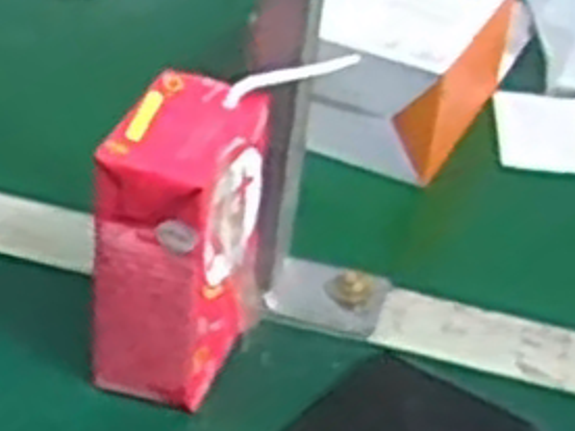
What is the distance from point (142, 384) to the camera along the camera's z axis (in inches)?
20.54

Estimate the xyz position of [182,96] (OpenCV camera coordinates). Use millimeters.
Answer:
(-39, -43, 514)

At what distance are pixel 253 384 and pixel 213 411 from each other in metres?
0.020

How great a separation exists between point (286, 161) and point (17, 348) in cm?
13.2

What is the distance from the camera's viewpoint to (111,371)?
1.720 feet

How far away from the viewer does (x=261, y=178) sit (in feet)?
1.722

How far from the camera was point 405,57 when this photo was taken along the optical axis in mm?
667

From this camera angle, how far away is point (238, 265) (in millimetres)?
532

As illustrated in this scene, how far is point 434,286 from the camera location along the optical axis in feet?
2.346

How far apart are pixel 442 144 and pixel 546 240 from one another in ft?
0.229

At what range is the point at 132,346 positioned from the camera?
515 millimetres

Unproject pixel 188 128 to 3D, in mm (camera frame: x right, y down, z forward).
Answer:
(-35, -31, 491)

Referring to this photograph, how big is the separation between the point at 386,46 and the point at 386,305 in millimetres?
151

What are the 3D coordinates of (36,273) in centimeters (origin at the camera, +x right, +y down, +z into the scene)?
(-10.6, 2.5, 58.9)

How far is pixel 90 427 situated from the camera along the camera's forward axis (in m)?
0.535

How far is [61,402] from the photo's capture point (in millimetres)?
542

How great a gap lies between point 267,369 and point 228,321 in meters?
0.037
